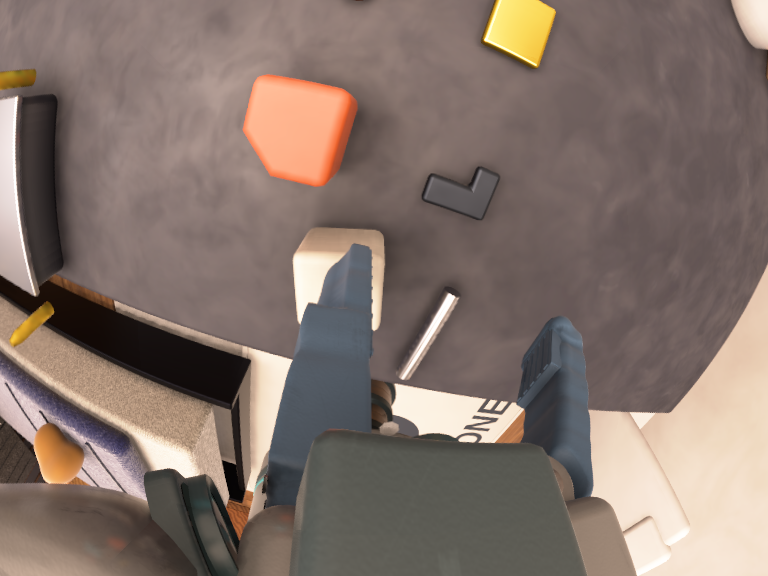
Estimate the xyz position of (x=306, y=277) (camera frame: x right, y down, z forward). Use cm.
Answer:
(-4.1, -0.6, 16.5)

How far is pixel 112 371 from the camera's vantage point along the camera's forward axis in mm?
857

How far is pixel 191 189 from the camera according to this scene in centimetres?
18.6

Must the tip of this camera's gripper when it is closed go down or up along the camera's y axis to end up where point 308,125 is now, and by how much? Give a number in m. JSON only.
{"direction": "up", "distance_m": 0.069}

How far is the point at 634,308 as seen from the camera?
24.0 cm

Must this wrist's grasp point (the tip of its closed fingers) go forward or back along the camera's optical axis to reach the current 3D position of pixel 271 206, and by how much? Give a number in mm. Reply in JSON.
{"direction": "forward", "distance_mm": 45}

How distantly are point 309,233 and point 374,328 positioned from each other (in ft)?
0.23

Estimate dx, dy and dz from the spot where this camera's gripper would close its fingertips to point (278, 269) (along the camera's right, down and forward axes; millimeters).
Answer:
(-67, -8, 67)

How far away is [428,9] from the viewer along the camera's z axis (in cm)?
13.4

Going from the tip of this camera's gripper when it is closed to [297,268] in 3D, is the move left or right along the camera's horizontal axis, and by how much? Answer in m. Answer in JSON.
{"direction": "left", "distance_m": 0.037}

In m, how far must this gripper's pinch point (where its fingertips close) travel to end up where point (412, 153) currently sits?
0.09

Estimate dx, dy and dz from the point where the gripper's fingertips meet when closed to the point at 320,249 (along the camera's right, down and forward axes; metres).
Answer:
(-0.025, -0.015, 0.015)

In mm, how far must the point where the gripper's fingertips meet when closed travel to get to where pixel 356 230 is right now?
56

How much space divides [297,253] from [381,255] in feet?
0.15

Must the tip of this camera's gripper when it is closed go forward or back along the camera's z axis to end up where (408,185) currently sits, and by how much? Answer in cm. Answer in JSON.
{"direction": "forward", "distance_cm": 4.0}

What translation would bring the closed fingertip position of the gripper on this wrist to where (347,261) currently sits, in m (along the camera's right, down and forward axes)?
(-0.006, -0.006, -0.023)

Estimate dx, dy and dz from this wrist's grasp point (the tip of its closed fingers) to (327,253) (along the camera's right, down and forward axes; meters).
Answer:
(-0.020, -0.013, 0.012)

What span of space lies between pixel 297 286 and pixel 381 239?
0.191ft

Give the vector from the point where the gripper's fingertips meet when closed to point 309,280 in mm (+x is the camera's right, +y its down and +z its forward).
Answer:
(-31, 1, 16)

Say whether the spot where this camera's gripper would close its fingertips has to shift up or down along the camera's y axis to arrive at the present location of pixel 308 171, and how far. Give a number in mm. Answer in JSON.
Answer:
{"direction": "up", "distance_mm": 49}
